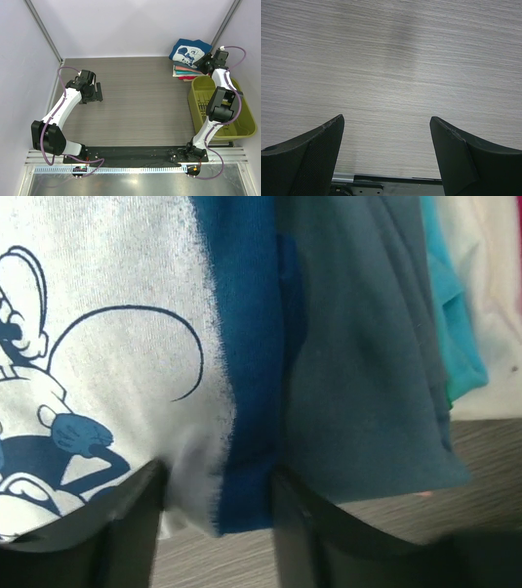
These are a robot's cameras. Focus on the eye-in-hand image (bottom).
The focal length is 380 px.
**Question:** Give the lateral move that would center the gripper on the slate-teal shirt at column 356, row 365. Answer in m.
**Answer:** right by 0.047

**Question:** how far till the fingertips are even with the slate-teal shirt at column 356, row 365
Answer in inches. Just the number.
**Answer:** 0.5

